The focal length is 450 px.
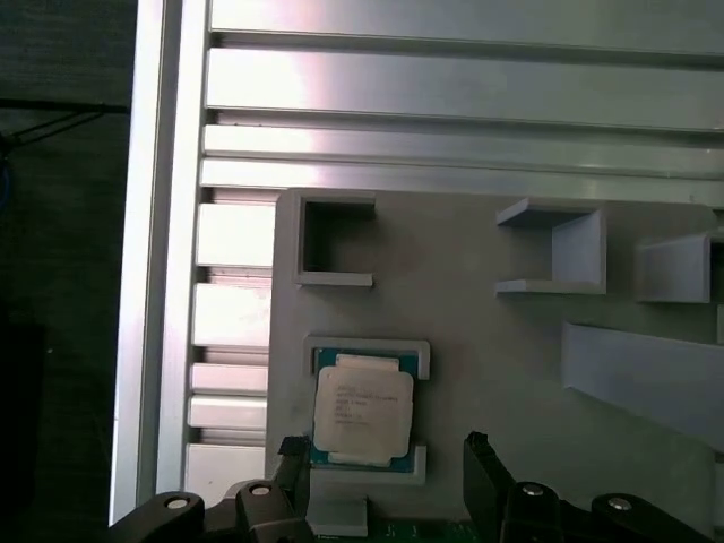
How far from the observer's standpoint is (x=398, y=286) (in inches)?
8.52

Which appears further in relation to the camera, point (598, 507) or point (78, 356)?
point (78, 356)

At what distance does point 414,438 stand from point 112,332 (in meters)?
1.039

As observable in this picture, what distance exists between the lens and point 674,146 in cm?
22.8

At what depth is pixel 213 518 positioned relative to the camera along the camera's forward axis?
105 millimetres

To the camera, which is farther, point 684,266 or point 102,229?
point 102,229

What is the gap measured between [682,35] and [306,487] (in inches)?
10.91

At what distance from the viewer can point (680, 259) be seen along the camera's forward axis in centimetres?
19.0

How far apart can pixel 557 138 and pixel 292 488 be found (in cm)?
20.5

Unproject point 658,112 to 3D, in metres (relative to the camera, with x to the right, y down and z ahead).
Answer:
(0.153, -0.084, 0.227)

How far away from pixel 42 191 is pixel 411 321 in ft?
3.900

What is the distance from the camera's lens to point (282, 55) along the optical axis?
227 mm

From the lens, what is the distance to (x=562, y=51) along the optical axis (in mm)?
229

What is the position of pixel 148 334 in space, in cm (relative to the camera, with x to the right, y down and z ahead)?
(-10.5, 2.9, 22.3)

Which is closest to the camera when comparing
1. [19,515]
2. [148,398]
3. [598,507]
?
[598,507]

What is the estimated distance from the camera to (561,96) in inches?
8.93

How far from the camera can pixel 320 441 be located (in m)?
0.200

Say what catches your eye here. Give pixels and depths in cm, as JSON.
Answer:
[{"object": "cpu", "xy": [362, 408], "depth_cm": 19.9}]
